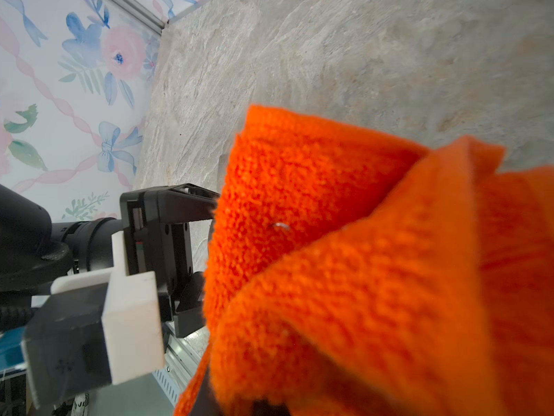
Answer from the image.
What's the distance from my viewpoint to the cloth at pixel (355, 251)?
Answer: 5.9 cm
